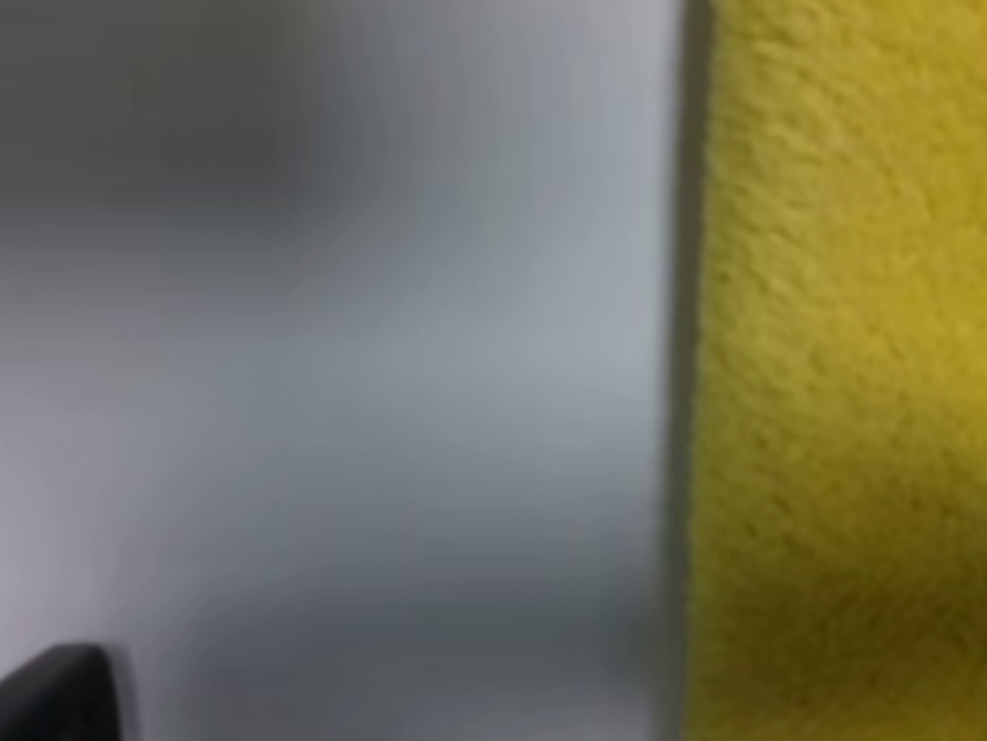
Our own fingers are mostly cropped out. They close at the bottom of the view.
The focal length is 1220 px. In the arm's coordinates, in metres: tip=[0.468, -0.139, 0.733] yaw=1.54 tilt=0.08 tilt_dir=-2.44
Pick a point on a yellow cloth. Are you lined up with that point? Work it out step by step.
Yellow cloth: at (939, 427)
Going straight down, the gripper lands at: (575, 711)
Gap right in the picture: about 0.031 m
Gap up in the picture: about 0.031 m
Picture right, in the arm's axes = (cos(yaw), sin(yaw)) = (cos(1.54), sin(1.54)) = (0.031, 1.000)
Picture up, in the arm's axes = (-sin(yaw), cos(yaw)) = (-1.000, 0.031)
Move = gap right * picture right + gap up * picture up = 0.031 * (0.031, 1.000) + 0.031 * (-1.000, 0.031) = (-0.030, 0.032) m
Goal = tip + move = (0.468, -0.139) + (-0.030, 0.032) = (0.438, -0.107) m
Length of the move = sqrt((-0.030)^2 + 0.032^2) = 0.044 m
Lined up (within 0.02 m)? 0.044 >= 0.02, so no
